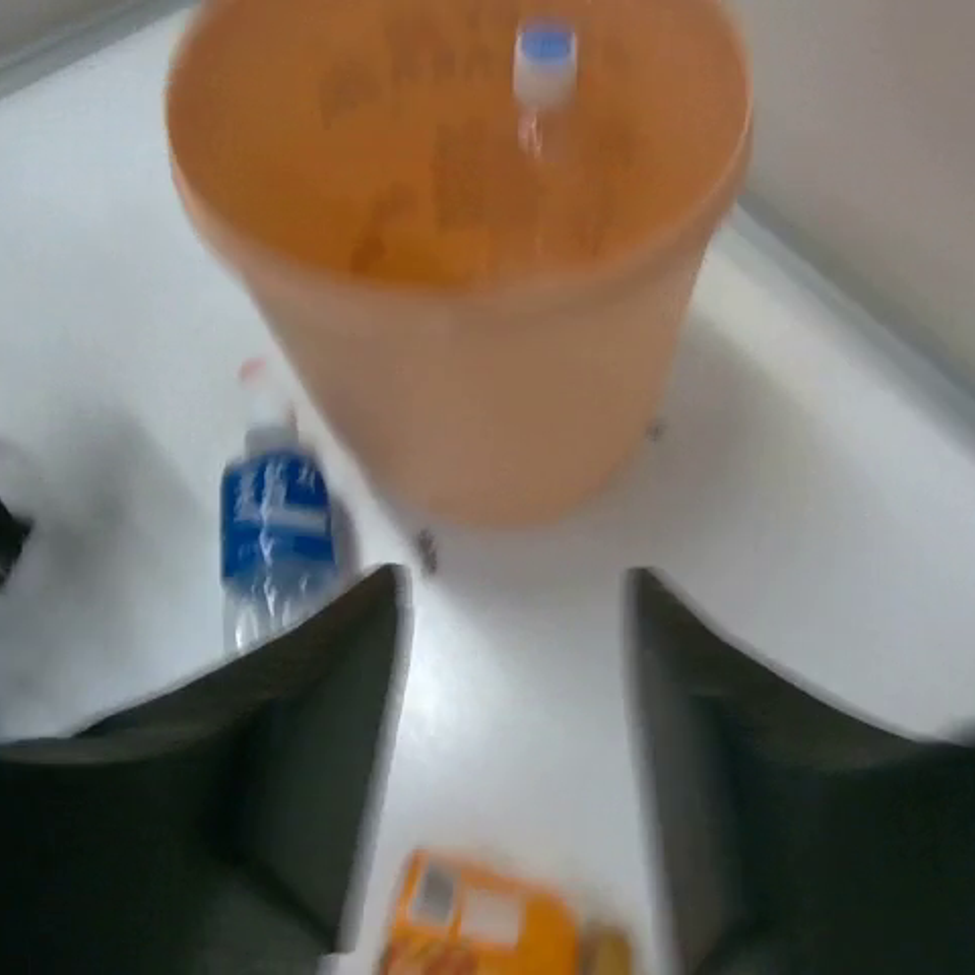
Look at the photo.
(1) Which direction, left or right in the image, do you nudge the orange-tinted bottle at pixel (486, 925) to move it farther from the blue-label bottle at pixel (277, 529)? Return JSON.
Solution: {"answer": "right"}
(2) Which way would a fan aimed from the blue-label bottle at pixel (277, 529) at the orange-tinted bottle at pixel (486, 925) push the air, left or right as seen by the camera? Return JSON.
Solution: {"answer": "right"}
